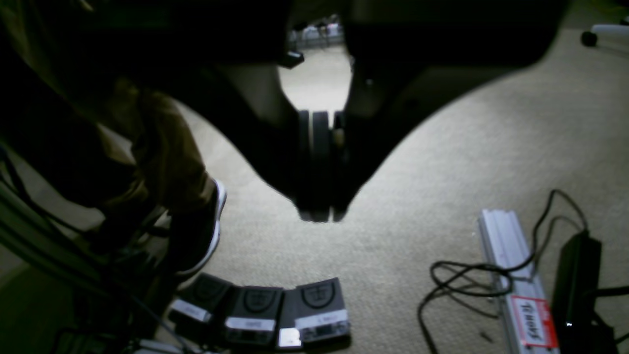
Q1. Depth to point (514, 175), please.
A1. 70.0 centimetres

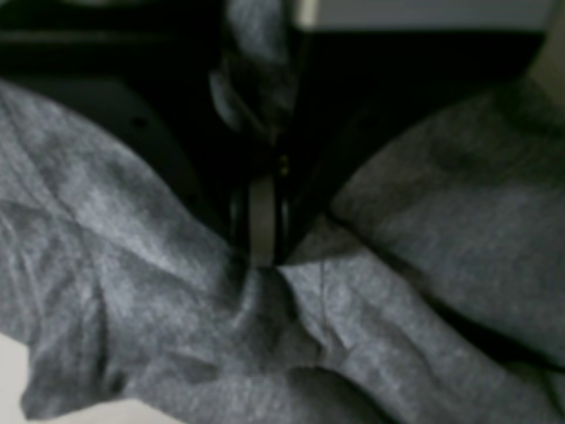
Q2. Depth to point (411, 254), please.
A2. 11.9 centimetres

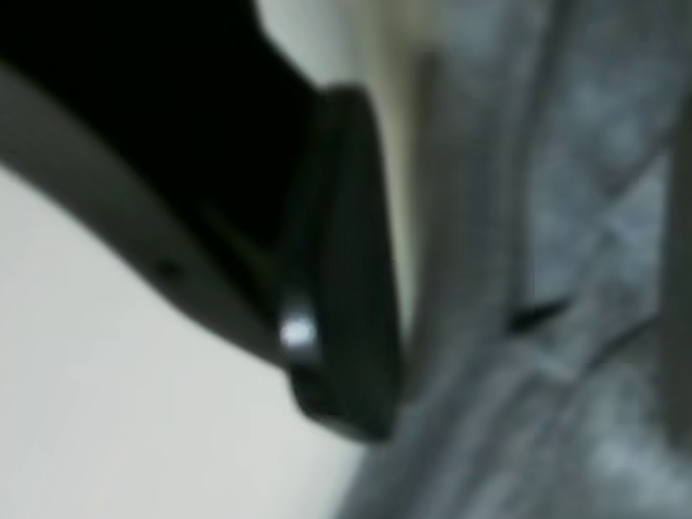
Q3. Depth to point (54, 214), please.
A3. 13.0 centimetres

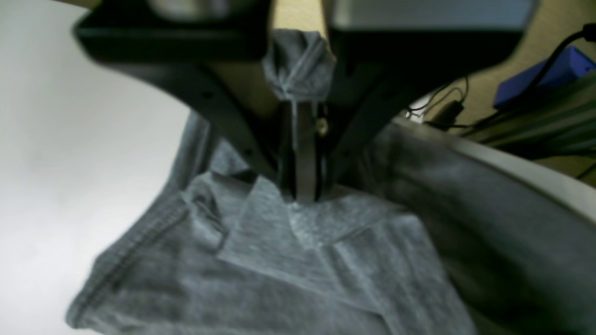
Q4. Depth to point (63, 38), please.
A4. 19.9 centimetres

